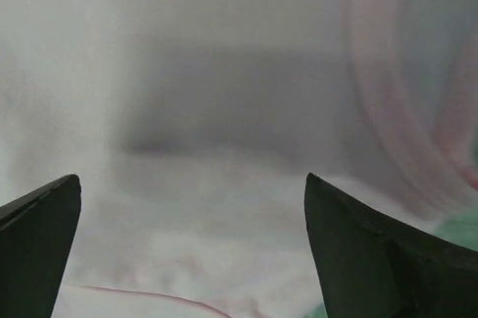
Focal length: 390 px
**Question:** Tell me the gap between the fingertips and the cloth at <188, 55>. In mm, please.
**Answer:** 49

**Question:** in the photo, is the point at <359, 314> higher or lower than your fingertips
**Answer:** lower

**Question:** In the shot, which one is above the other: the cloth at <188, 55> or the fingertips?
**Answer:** the cloth at <188, 55>

